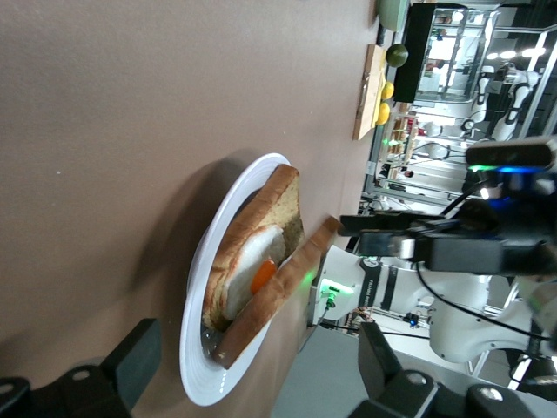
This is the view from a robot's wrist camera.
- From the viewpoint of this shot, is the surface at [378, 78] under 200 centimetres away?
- yep
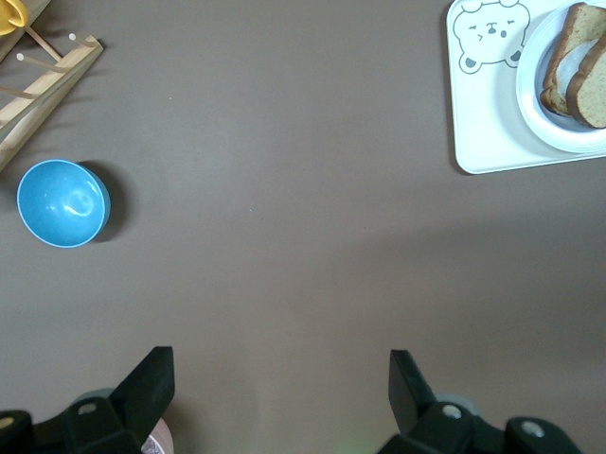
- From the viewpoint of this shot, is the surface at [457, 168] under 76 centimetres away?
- yep
